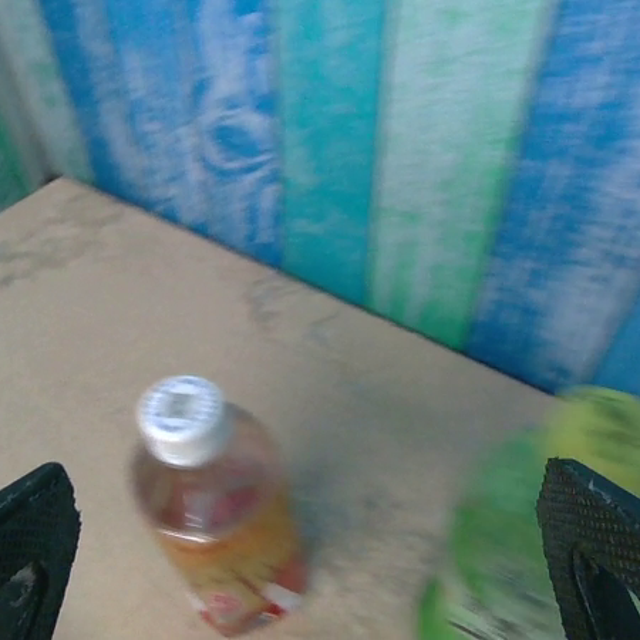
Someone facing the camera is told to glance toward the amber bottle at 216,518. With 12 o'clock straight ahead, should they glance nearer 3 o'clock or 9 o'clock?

3 o'clock

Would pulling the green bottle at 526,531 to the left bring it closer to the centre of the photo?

yes

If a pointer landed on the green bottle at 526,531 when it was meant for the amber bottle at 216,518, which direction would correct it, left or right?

left

